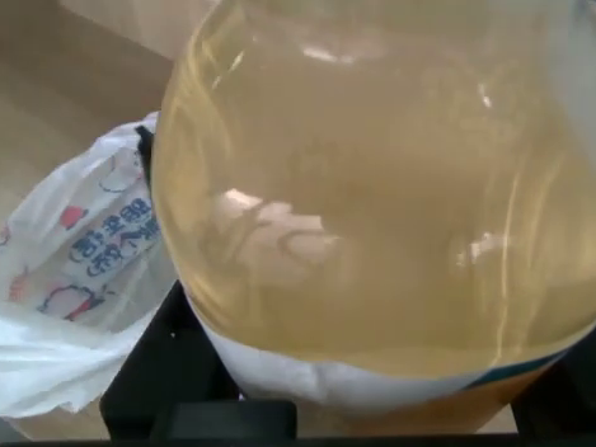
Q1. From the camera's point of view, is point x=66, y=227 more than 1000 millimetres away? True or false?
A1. false

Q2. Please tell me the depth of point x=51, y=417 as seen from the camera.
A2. ~367 millimetres

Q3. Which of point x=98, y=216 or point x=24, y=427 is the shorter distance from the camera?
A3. point x=24, y=427

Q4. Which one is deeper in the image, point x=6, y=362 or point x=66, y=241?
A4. point x=66, y=241

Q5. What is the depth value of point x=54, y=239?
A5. ~453 millimetres

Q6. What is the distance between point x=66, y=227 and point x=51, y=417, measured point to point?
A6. ~190 millimetres

